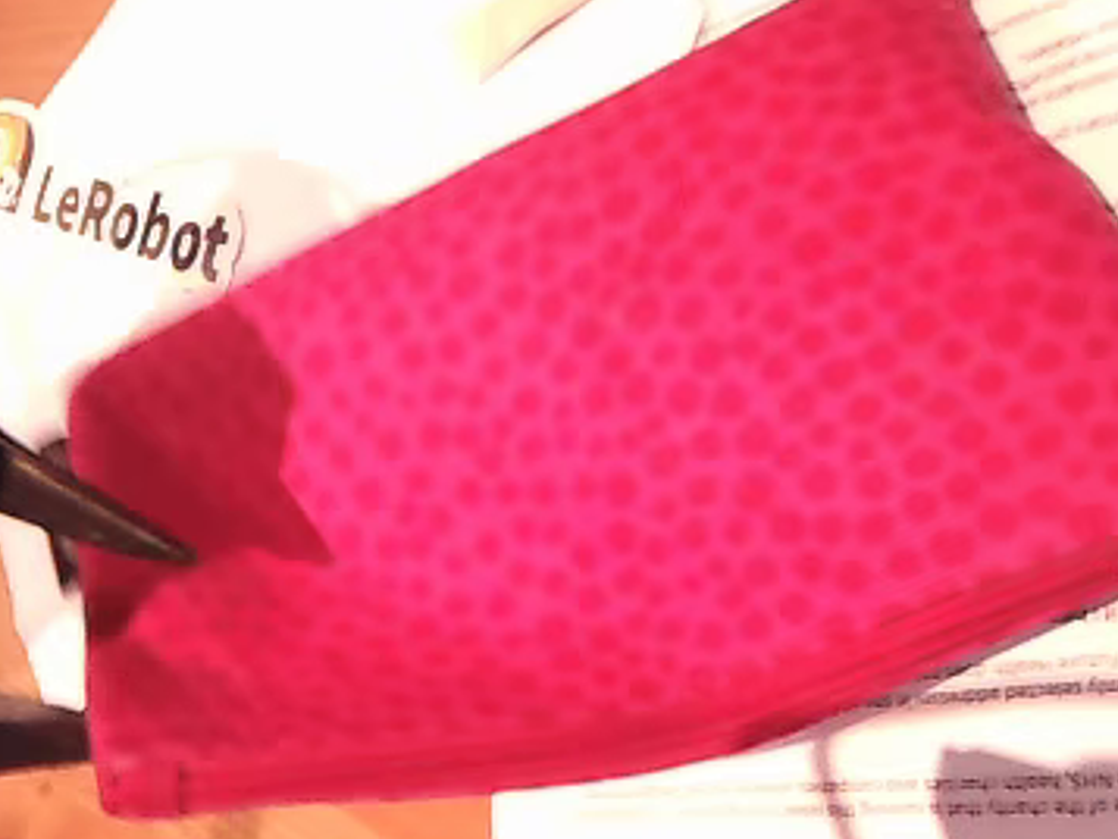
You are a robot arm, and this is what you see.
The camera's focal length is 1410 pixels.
<question>I need the length of the bag near x=771, y=389. (Unit: metres) Reply in plain English.</question>
<answer>0.184 meters or so.</answer>
<question>What's the depth of the bag near x=771, y=389 in this frame, in metres? Reply in plain English.</question>
<answer>0.248 meters, roughly.</answer>
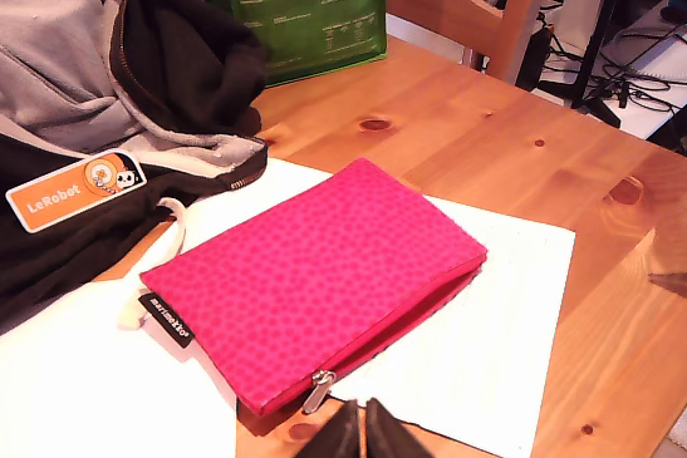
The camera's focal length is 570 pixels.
<question>What's the depth of the bag near x=299, y=292 in this frame, in metres? Reply in plain English.</question>
<answer>0.362 meters, roughly.</answer>
